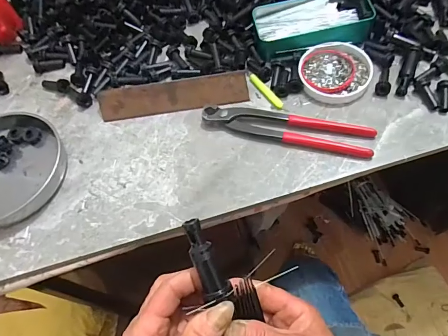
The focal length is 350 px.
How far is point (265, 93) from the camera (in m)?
0.44
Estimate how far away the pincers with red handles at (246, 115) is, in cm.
40.9
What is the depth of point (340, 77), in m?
0.43
